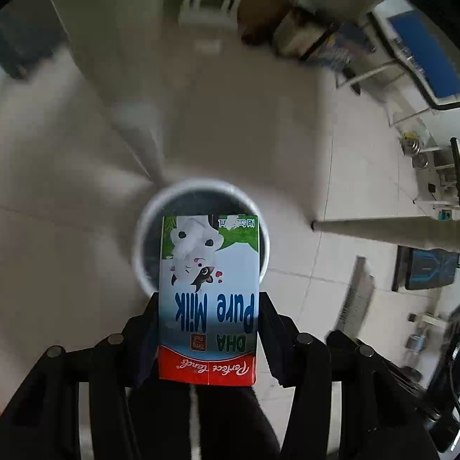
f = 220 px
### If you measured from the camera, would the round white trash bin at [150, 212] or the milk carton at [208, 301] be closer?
The milk carton is closer to the camera.

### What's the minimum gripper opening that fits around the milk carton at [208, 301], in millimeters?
46 millimeters, roughly.

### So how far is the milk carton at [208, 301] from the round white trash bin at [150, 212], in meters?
~0.311 meters

